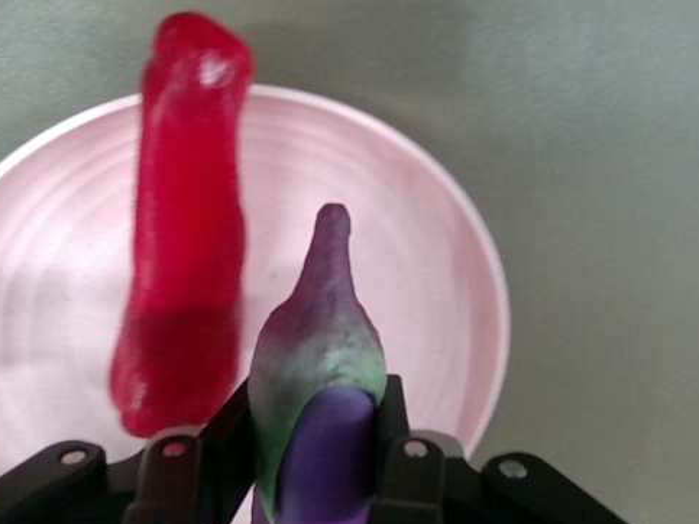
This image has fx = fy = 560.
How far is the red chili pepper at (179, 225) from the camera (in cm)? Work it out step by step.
Real size ≈ 3.0 cm
Opposite edges: (135, 221), (243, 233)
Size in the image = √((243 - 135)² + (233 - 221)²) = 109 px
Distance = focal length × real size / size in the image = 560 × 3.0 / 109 = 15.4 cm
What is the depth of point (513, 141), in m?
0.218
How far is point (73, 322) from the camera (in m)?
0.197
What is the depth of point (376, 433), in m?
0.131
